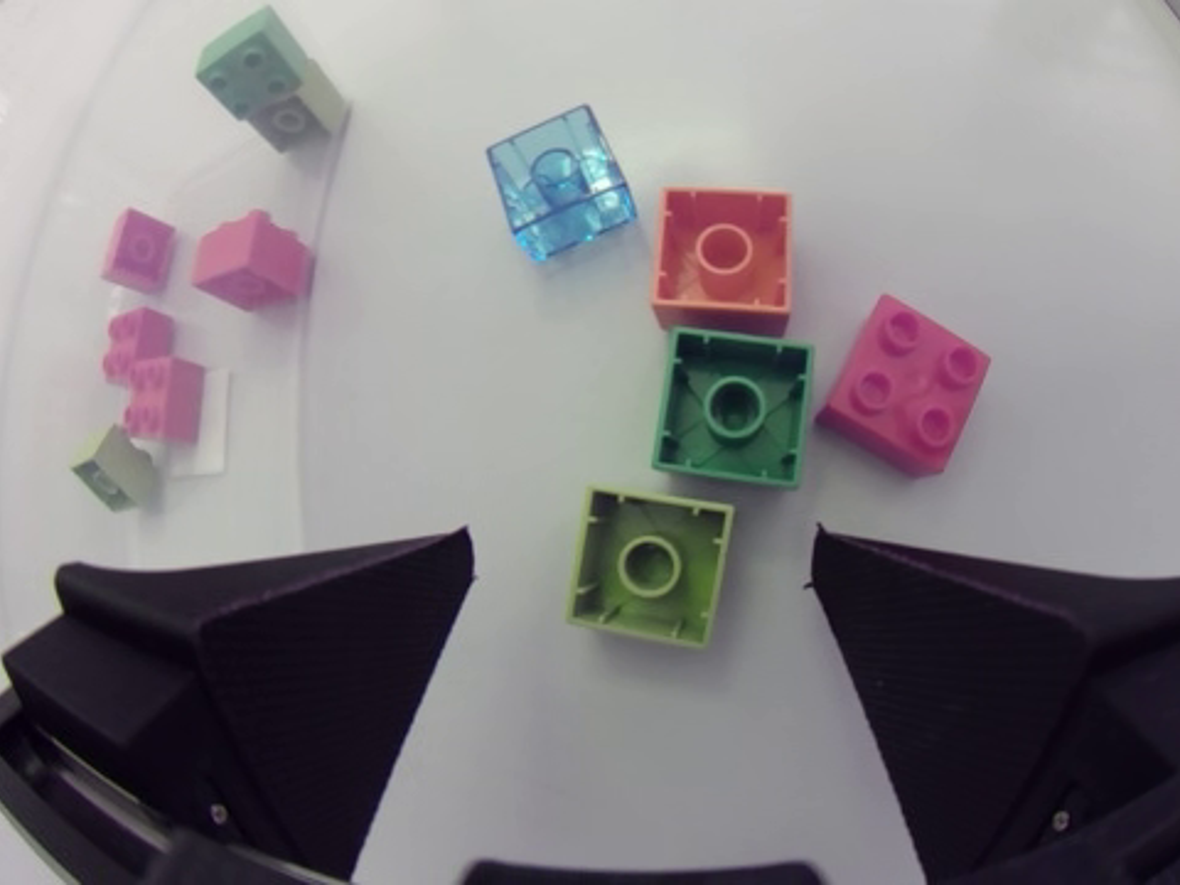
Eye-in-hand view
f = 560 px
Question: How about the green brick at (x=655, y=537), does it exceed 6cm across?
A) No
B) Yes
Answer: A

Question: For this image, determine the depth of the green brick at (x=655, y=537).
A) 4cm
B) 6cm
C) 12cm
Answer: C

